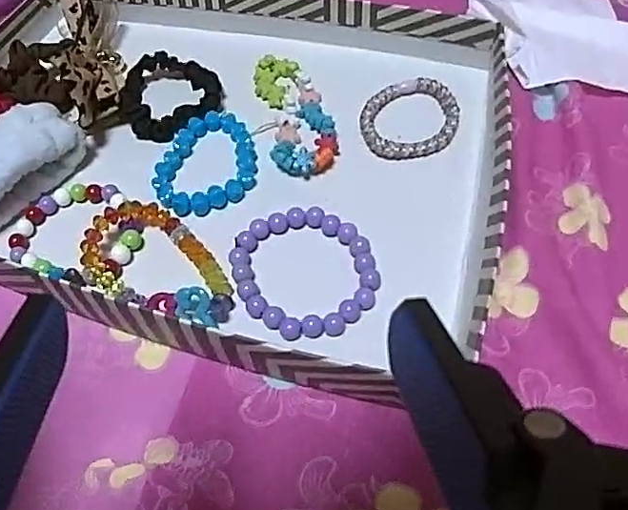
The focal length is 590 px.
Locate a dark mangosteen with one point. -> I don't see a dark mangosteen.
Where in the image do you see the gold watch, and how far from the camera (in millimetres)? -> I can't answer that: there isn't a gold watch in the photo.
In this picture, how far from the camera is pixel (x=480, y=3)? -> Roughly 363 millimetres.
Tell me if pixel (x=66, y=57) is beyond 700 millimetres from the camera. Reply YES or NO. -> NO.
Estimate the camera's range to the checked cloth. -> The camera can't see the checked cloth from here.
At which pixel can you see the striped box lid, and how far away, in millimetres? -> (x=488, y=265), 235 millimetres
